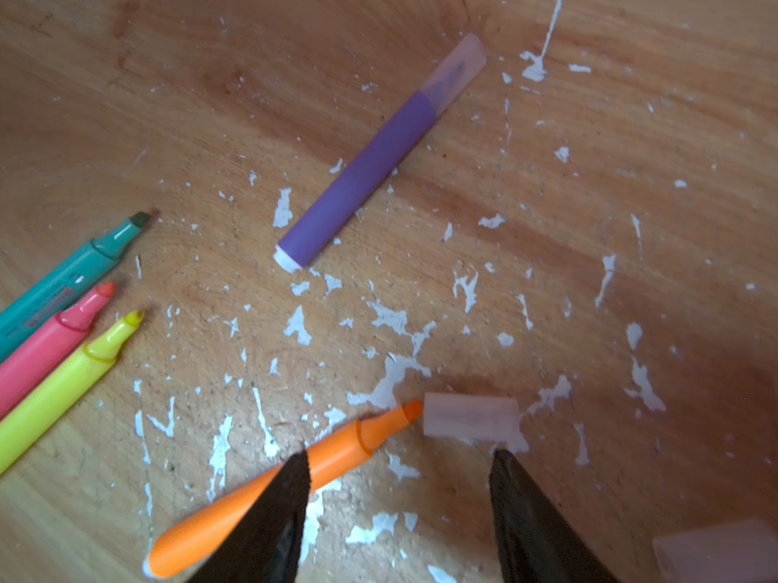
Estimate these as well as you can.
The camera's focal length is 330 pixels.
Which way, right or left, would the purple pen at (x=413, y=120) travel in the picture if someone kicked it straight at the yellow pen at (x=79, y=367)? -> Left.
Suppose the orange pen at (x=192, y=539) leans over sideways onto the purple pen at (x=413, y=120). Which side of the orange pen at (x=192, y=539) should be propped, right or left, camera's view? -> Right.
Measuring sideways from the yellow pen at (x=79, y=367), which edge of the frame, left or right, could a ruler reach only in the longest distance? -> Right.
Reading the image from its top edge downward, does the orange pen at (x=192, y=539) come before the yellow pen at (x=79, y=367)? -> No.
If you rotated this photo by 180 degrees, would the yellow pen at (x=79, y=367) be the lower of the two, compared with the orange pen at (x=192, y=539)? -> Yes.
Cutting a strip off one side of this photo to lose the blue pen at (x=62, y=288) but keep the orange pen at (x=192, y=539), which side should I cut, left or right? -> Left.
